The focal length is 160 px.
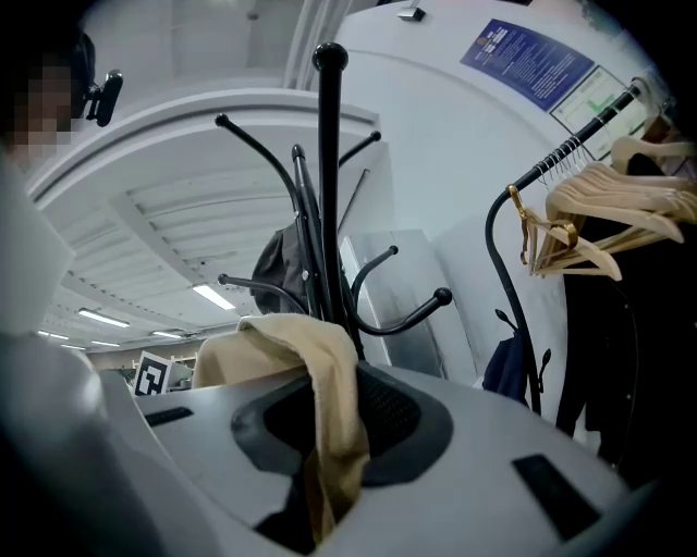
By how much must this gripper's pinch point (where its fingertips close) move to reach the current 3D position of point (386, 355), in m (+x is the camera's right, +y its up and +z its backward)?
(0.118, -0.168, -0.348)

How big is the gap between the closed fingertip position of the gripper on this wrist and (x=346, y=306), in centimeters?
8.8

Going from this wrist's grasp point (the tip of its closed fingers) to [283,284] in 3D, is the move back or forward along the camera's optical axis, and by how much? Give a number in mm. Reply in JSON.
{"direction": "forward", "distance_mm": 129}

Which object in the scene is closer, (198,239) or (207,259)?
(198,239)

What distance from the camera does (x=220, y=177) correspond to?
3.052ft

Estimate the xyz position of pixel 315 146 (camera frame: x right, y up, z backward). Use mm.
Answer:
(-189, 770, -782)

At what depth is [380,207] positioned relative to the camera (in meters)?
1.05

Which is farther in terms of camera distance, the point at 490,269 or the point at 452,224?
the point at 452,224

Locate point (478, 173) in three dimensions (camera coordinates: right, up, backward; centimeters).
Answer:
(49.0, 40.2, -45.7)

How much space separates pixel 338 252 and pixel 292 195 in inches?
5.98

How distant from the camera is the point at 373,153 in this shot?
3.022 ft

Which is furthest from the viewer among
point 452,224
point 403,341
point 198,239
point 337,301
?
point 198,239

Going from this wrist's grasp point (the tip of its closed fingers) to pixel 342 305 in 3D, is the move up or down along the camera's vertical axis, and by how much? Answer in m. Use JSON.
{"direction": "up", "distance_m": 0.026}

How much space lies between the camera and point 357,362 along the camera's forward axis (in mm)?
104

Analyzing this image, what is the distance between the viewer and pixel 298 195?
229 millimetres

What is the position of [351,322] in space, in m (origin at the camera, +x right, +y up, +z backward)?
(0.003, -0.050, -0.189)

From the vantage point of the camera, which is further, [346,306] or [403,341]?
[403,341]

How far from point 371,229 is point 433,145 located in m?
0.69

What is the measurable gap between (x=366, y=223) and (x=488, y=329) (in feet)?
3.46

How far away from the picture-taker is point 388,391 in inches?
2.94

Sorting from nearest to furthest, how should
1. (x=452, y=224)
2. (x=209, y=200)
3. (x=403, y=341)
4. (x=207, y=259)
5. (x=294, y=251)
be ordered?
1. (x=294, y=251)
2. (x=403, y=341)
3. (x=452, y=224)
4. (x=209, y=200)
5. (x=207, y=259)

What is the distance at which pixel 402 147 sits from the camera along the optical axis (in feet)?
2.51

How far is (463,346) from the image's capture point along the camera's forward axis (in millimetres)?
528

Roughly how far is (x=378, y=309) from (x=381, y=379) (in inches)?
16.21

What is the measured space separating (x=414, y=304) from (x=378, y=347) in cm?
18.6

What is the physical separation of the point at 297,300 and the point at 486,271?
2.144 feet

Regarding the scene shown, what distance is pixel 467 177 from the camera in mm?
501
